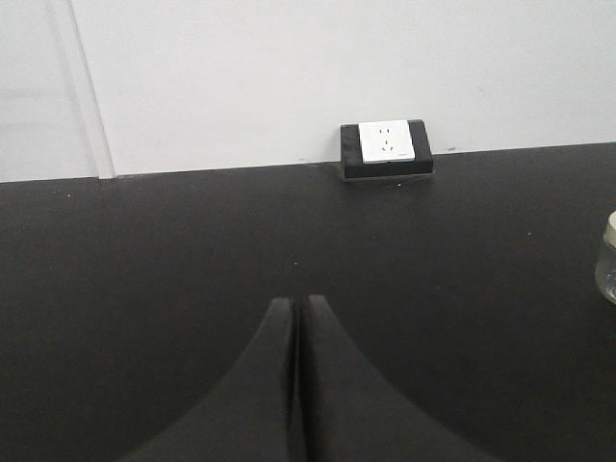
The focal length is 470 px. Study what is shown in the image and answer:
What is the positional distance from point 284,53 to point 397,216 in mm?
340

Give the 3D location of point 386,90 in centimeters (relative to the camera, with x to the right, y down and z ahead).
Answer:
(15.4, -20.5, 82.0)

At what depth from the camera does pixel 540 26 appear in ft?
2.537

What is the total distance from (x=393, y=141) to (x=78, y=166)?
0.567 meters

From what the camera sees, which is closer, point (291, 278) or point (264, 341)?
point (264, 341)

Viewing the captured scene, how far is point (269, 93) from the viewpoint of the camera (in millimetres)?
820

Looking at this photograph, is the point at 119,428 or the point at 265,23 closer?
the point at 119,428

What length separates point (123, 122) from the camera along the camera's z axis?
83.5cm

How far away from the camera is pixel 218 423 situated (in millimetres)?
65

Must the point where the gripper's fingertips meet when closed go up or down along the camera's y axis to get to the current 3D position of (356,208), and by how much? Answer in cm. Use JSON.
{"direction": "up", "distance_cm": 3.2}

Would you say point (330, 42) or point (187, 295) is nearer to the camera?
point (187, 295)

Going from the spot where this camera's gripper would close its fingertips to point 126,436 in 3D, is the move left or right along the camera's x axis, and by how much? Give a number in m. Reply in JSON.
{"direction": "left", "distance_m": 0.129}

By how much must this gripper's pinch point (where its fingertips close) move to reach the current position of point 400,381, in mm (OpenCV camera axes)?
(85, 112, 270)

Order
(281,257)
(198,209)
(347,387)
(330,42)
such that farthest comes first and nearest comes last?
(330,42) → (198,209) → (281,257) → (347,387)

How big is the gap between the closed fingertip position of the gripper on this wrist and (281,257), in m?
0.460

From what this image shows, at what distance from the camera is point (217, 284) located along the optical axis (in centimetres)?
53.6

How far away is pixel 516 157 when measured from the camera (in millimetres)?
831

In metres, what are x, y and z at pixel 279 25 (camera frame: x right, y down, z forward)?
(-0.028, -0.298, 0.768)

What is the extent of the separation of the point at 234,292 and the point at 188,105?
0.427 m

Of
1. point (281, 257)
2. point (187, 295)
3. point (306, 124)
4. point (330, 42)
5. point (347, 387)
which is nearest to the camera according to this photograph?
point (347, 387)

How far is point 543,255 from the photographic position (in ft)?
1.790

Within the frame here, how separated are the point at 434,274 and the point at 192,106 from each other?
51.7 cm

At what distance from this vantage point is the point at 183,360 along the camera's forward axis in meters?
0.428

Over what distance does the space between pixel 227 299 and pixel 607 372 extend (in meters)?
0.350

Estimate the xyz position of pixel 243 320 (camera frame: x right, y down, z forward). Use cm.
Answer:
(-5.4, 11.2, 47.4)

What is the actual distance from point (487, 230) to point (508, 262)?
0.076 m

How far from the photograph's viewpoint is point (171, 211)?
28.36 inches
